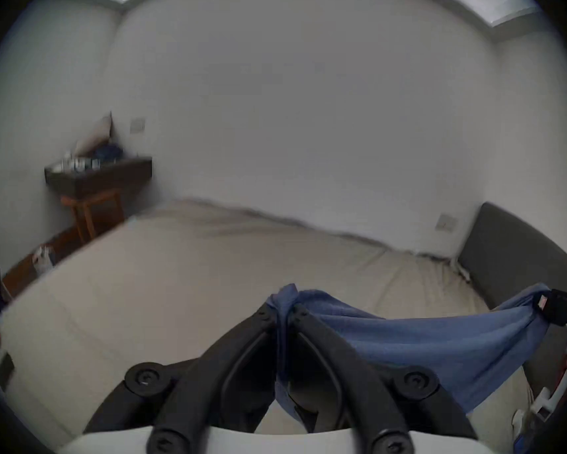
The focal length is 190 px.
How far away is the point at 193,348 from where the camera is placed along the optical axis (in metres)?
0.33

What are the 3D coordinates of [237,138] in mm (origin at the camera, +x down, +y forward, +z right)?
(-477, 930, -251)

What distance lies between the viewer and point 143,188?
1.17m

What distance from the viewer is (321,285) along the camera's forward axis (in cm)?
61.6

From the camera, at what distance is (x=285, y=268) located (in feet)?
2.19

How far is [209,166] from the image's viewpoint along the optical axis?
102.0 cm

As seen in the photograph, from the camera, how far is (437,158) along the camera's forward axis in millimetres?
766

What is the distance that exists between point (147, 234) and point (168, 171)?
608mm

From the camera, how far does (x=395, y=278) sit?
708 millimetres

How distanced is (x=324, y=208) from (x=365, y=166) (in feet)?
1.04

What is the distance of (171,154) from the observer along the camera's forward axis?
40.33 inches

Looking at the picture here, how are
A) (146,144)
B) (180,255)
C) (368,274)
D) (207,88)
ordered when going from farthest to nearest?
1. (146,144)
2. (207,88)
3. (368,274)
4. (180,255)

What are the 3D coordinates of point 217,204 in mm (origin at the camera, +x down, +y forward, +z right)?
(-139, 1099, -405)

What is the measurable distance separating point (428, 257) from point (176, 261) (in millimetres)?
1329

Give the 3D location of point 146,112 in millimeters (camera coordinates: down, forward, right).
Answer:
(-791, 919, -958)

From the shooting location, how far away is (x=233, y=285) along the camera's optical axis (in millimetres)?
542

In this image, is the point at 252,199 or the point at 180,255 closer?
the point at 180,255

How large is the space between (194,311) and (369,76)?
3.947 feet

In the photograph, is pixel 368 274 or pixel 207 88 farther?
pixel 207 88

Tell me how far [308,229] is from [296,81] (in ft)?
2.56

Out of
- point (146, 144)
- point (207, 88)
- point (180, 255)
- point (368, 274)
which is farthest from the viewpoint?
point (146, 144)

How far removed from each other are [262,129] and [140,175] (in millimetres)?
861

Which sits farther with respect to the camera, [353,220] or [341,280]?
[353,220]
